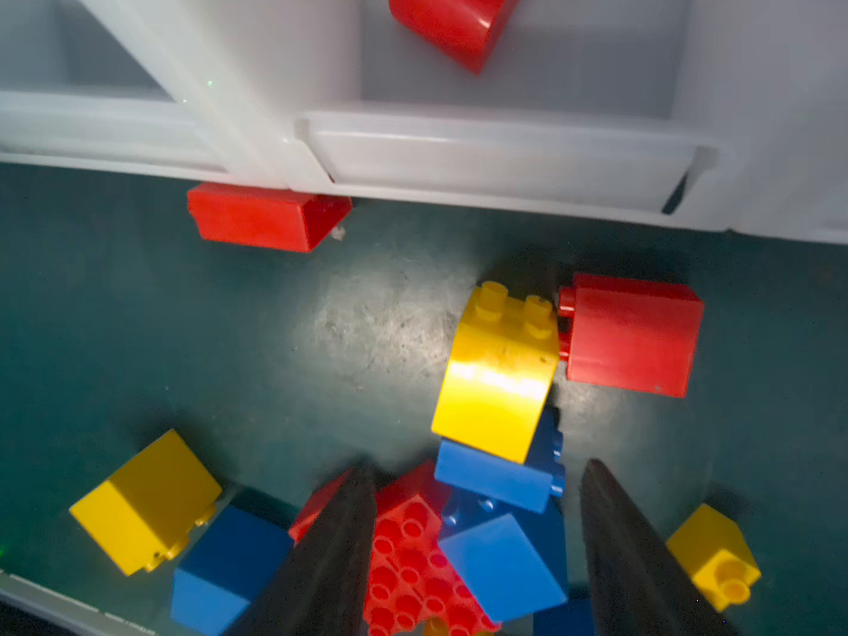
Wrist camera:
how far left right up down to get on the yellow brick @ <139, 513>
Roughly is fine.

14 cm left, then 8 cm down

Approach-axis distance from fingertips to the blue cube @ <499, 543>, please. Roughly is fine.

2 cm

Should the hand be moved left or right to match up with the blue cube @ <499, 543>?

right

How far apart are the fingertips and the blue brick @ <468, 469>? Roughly is fine.

4 cm

how far forward must the claw go to be level with the yellow brick @ <139, 513>
Roughly is fine.

5 cm

In this camera frame, is the blue cube @ <499, 543> above or below where the gripper is pointing, i.e. should it move up or down?

down

